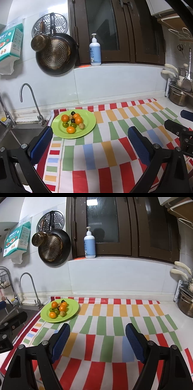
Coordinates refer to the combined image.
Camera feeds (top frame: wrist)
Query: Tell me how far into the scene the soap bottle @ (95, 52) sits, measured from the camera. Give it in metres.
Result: 0.450
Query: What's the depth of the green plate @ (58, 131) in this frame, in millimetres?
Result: 360
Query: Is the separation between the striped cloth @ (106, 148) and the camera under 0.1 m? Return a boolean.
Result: False
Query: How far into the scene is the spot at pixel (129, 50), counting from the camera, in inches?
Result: 21.2
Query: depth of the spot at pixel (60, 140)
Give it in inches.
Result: 12.8
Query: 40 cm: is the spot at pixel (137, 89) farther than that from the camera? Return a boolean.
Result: True
